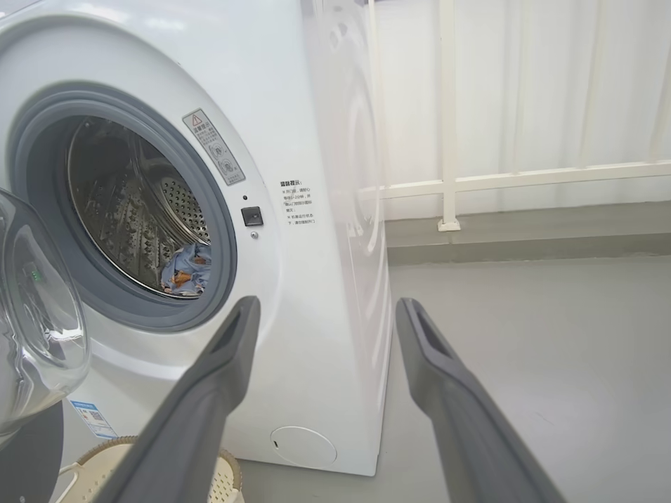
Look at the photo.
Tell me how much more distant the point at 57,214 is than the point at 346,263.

Something like 102 mm.

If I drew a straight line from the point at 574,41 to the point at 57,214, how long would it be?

I'd say 1358 mm.

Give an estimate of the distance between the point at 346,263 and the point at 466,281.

Roughly 791 mm.

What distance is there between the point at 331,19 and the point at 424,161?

About 969 mm apart.

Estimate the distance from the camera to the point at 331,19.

Around 341 mm.

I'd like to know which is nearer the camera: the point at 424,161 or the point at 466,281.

Looks like the point at 466,281.

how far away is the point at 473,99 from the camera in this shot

I'd say 1163 mm.

